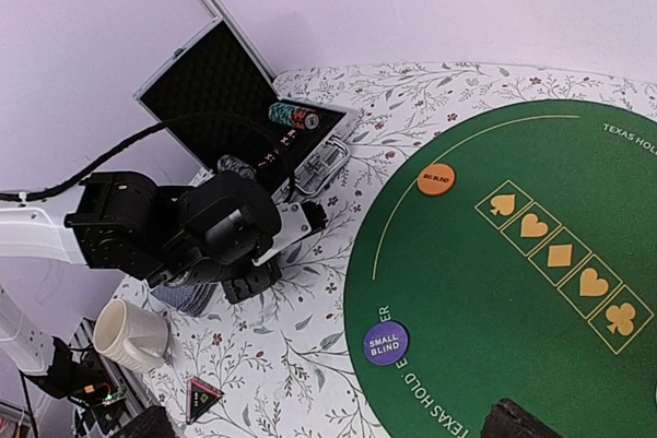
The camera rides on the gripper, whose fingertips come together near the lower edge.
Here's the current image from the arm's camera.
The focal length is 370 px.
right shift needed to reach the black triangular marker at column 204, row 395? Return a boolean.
false
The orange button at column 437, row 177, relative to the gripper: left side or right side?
right
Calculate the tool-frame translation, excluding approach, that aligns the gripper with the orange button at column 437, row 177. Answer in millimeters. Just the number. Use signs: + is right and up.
141, -34
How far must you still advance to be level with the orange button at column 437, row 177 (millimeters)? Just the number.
373
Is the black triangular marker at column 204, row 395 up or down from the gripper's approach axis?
down
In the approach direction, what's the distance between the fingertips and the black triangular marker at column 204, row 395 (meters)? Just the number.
0.245
